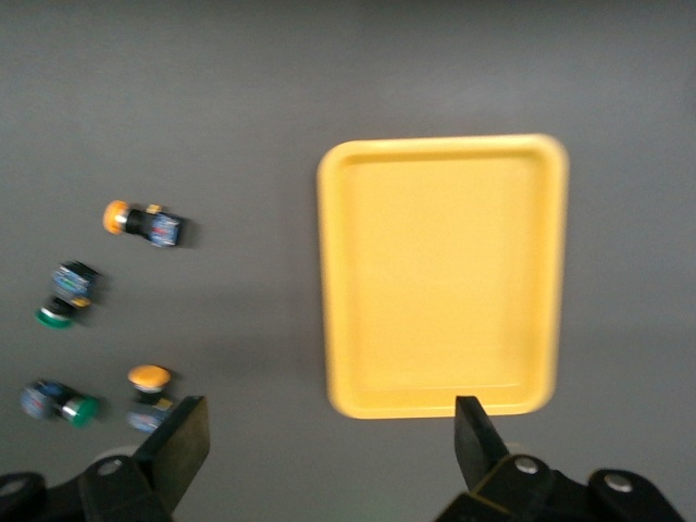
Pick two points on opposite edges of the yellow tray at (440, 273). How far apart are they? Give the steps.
Actual span ≈ 33.8 cm
Edge pixels: (441, 138), (451, 416)
Span in the image = √((451 − 441)² + (416 − 138)²) = 278 px
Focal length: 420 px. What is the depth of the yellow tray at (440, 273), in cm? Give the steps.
Depth = focal length × actual span / span in the image = 420 × 33.8 / 278 = 51.1 cm
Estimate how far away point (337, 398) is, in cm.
52.8
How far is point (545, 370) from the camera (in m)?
0.514
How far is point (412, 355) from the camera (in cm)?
53.4
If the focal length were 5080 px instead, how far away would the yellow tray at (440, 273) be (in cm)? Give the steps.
Depth = focal length × actual span / span in the image = 5080 × 33.8 / 278 = 617.6 cm
